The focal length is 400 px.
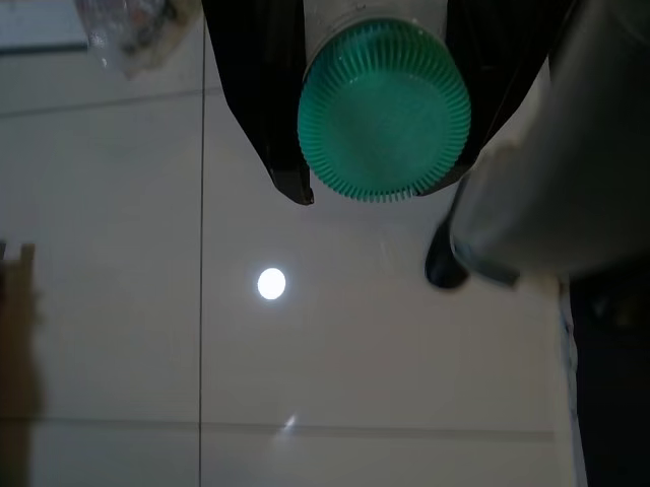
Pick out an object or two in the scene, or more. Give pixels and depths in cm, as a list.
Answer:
- ribbed green cap (384, 109): 6.8 cm

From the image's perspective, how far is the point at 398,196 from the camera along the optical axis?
80 millimetres

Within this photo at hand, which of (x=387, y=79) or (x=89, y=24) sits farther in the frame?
(x=89, y=24)

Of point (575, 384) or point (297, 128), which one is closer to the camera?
point (297, 128)

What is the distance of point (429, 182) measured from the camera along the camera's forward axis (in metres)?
0.078

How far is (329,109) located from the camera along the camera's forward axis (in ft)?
0.224

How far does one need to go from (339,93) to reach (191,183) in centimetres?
59.6

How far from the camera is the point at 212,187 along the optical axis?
2.005ft

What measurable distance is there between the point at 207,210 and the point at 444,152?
0.575 m

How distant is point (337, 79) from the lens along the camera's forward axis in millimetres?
66

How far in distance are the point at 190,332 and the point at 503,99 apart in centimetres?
60.1

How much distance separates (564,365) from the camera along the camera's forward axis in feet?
1.734

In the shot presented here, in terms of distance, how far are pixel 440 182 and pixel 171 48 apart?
0.655m

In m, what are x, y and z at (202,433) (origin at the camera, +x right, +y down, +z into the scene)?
(-0.179, 0.268, 0.585)

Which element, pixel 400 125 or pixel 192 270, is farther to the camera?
pixel 192 270

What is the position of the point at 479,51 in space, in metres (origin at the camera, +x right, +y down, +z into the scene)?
(0.028, -0.035, 0.071)

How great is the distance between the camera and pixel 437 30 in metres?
0.073

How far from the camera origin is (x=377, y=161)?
0.074 m
